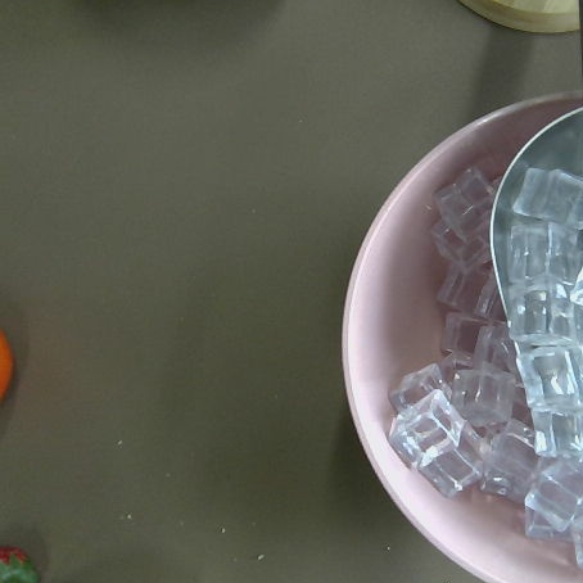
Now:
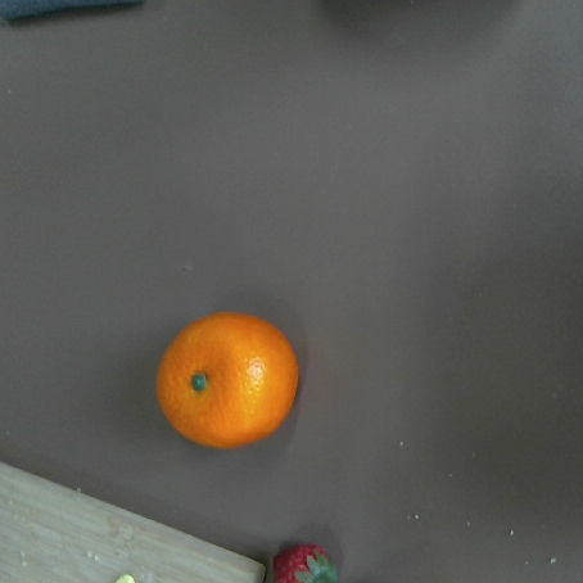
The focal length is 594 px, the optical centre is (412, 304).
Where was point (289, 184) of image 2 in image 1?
[23, 165]
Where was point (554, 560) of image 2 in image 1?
[261, 557]
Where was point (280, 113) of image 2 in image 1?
[21, 90]
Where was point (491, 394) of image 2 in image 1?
[215, 393]
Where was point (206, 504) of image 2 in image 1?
out of view
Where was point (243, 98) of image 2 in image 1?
out of view
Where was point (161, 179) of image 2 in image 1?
out of view
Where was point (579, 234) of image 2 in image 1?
[312, 241]
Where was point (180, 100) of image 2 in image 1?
out of view
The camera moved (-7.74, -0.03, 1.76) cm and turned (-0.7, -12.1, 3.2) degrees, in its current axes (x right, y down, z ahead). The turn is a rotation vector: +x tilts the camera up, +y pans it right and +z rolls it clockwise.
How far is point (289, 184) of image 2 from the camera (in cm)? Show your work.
In image 1: (23, 165)
Lens distortion: small
Without the rotation = (23, 165) rotated by (0.7, 12.1, -3.2) degrees = (175, 189)
Shift in x = 175 - 289 = -114 px
Pixels from centre = 175 - 412 = -237 px
Depth = (focal length * move right - pixels from centre * move ahead) / shift = (594 * (-7.74) - (-237) * 1.76) / (-114) = (-4597.56 - (-417.12)) / (-114) = -4180.44 / (-114) = 36.7 cm
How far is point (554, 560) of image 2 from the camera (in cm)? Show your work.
In image 1: (261, 557)
Lens distortion: small
Without the rotation = (261, 557) rotated by (0.7, 12.1, -3.2) degrees = (403, 546)
Shift in x = 403 - 554 = -151 px
Pixels from centre = 403 - 412 = -9 px
Depth = (focal length * move right - pixels from centre * move ahead) / shift = (594 * (-7.74) - (-9) * 1.76) / (-151) = (-4597.56 - (-15.84)) / (-151) = -4581.72 / (-151) = 30.3 cm
